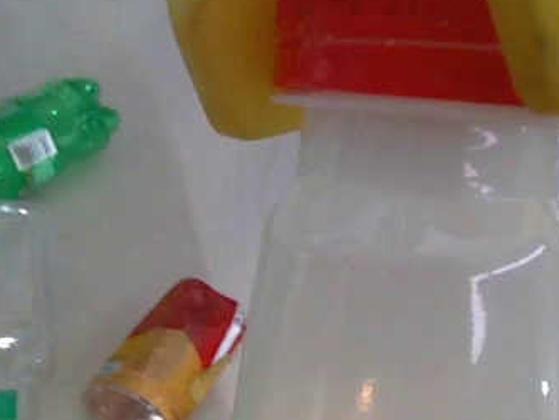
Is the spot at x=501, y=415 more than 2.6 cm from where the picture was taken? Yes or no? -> yes
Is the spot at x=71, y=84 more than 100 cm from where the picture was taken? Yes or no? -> no
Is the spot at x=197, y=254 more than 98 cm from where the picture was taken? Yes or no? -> no
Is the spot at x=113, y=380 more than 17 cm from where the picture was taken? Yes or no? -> yes
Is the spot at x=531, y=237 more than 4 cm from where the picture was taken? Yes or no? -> yes
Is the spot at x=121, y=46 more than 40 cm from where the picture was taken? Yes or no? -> yes
